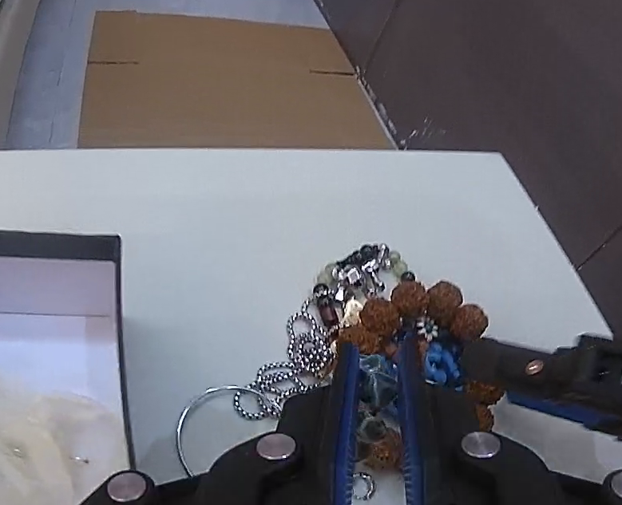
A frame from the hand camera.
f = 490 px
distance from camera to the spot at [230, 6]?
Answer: 1279 mm
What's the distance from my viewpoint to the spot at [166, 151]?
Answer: 278 mm
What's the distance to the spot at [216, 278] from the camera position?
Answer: 241 mm
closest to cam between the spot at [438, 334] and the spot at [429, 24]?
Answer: the spot at [438, 334]
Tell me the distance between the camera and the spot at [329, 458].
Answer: 80 mm
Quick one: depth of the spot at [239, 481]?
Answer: 72 mm
